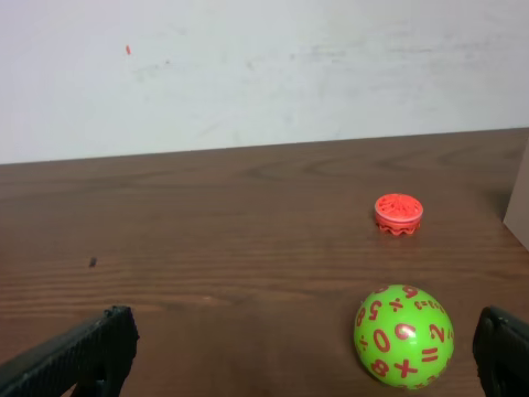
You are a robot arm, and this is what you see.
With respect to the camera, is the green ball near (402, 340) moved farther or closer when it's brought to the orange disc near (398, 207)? Farther.
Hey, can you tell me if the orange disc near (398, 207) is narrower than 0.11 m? Yes.
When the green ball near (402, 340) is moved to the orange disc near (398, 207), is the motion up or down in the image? Up.
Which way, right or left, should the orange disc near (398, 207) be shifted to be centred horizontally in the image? Left.
